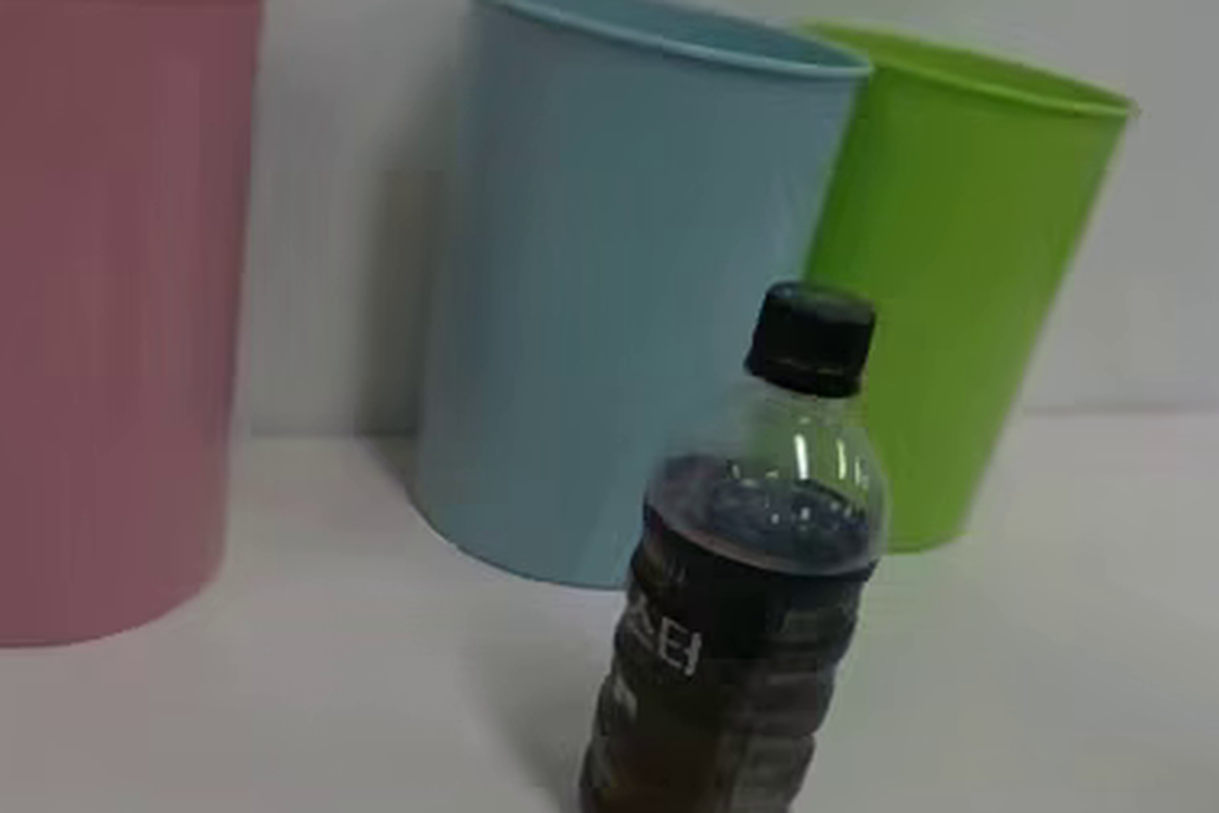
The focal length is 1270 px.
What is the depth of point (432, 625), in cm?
50.0
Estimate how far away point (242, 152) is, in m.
0.418
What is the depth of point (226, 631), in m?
0.469
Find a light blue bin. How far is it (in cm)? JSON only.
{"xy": [622, 319], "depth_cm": 48.1}
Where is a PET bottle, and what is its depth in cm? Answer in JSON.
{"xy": [734, 628], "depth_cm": 34.5}
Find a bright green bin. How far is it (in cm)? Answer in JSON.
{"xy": [966, 319], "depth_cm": 56.4}
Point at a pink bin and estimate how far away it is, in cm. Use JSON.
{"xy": [24, 294], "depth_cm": 37.4}
